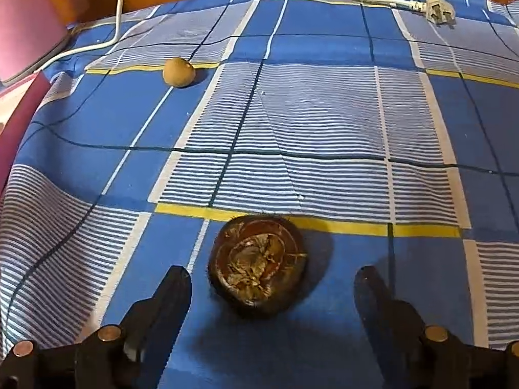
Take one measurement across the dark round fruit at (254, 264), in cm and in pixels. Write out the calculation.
Real size ≈ 3.8 cm
Opposite edges: (211, 256), (304, 275)
Apparent size = √((304 − 211)² + (275 − 256)²) = 95 px
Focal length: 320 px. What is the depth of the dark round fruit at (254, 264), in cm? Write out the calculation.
Depth = focal length × real size ÷ apparent size = 320 × 3.8 ÷ 95 = 12.8 cm
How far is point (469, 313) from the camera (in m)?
0.109
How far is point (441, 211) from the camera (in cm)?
14.6
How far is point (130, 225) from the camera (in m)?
0.163
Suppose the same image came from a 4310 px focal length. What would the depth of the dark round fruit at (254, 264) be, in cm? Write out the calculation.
Depth = focal length × real size ÷ apparent size = 4310 × 3.8 ÷ 95 = 172.4 cm
